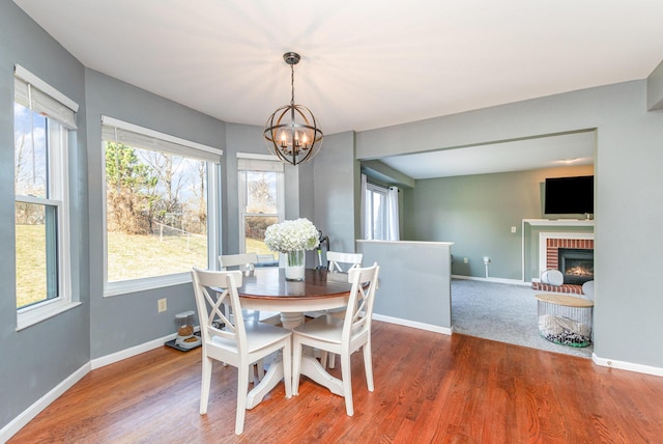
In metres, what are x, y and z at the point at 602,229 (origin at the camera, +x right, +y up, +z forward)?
(2.33, -0.07, 2.52)

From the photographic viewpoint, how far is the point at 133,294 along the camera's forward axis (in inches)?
104

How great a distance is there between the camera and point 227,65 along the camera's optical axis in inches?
88.8

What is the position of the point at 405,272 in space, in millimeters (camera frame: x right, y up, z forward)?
(911, -618, 3600)

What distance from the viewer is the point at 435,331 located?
11.0 ft

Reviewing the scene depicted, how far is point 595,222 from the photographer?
2607 millimetres

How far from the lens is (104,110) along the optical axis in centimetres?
246

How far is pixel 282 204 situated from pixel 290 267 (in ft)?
5.50

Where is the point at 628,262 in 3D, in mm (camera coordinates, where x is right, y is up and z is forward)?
(2482, -342, 2447)

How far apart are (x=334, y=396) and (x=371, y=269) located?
94cm

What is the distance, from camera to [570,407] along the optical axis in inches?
76.8

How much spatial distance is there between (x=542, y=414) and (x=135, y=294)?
327 centimetres

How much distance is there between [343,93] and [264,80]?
0.72 meters

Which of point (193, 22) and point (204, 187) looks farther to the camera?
point (204, 187)

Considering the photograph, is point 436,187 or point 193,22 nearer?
point 193,22

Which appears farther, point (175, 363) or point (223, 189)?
point (223, 189)

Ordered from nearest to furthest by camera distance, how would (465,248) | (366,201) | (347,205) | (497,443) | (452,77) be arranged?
(497,443), (452,77), (347,205), (366,201), (465,248)

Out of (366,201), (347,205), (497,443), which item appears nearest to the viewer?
(497,443)

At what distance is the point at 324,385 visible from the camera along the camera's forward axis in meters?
2.06

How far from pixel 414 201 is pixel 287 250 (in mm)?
5591

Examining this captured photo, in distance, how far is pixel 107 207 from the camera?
255 centimetres

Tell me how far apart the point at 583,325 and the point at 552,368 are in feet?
2.78

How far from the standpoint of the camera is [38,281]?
6.56ft
